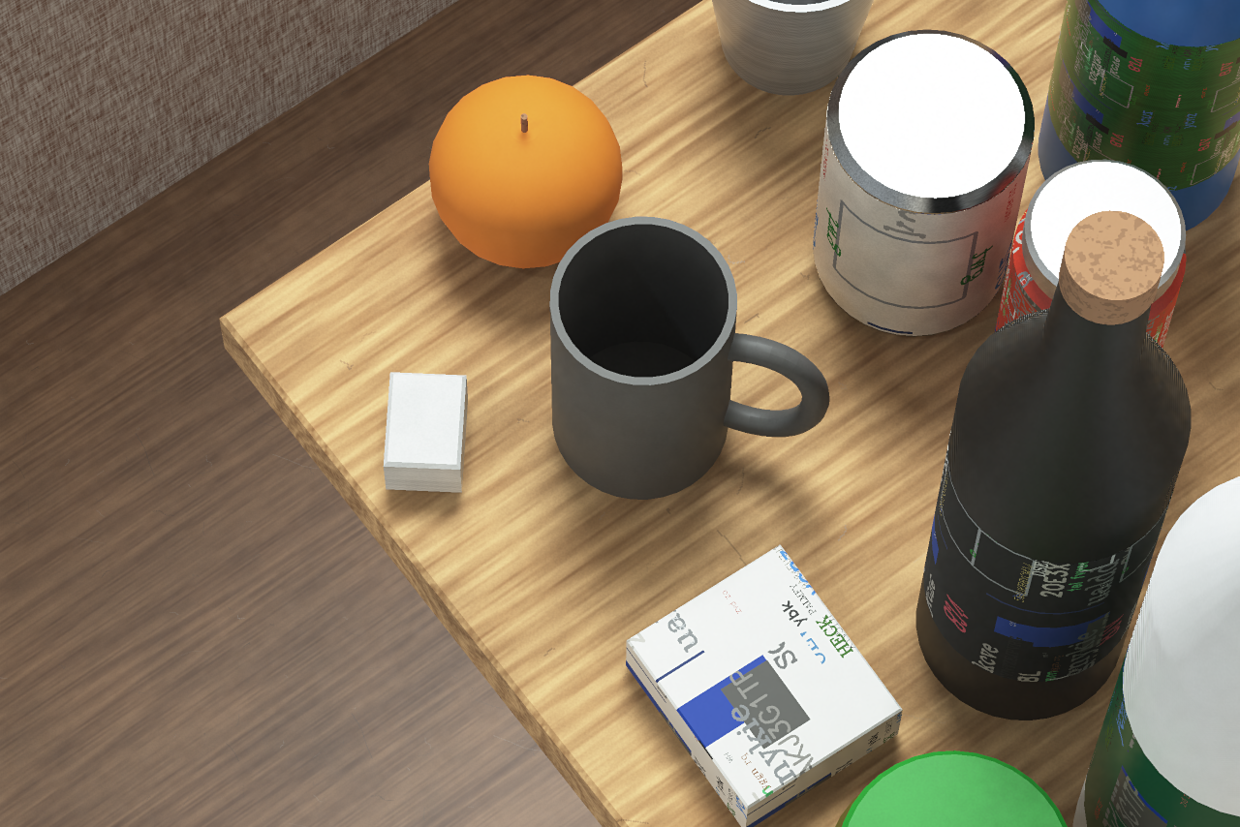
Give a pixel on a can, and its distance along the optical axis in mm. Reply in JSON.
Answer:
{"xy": [921, 181], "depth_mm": 1476}

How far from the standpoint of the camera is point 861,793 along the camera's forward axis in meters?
1.387

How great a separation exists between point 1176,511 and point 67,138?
0.820 metres

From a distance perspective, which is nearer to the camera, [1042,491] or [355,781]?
[1042,491]

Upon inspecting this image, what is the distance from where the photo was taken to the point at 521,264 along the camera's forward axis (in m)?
1.555

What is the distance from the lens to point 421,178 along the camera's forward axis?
2296 millimetres

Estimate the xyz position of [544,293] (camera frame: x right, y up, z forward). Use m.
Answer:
(-0.028, 0.045, 1.579)

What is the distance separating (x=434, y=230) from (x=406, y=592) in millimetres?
629

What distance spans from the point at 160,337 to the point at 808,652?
835 millimetres

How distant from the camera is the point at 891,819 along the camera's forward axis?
4.532 ft

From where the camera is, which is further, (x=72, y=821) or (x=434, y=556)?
(x=72, y=821)

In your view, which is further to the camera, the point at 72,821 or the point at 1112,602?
the point at 72,821

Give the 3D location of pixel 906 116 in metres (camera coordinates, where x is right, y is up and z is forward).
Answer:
(0.102, 0.105, 1.487)

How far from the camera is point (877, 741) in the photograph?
1.498m

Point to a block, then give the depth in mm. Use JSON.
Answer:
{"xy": [425, 432], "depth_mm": 1529}

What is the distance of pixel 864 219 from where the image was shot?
58.96 inches

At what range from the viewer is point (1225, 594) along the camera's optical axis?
4.096 feet

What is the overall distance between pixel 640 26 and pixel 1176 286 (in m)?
0.910

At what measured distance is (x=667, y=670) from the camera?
4.886ft
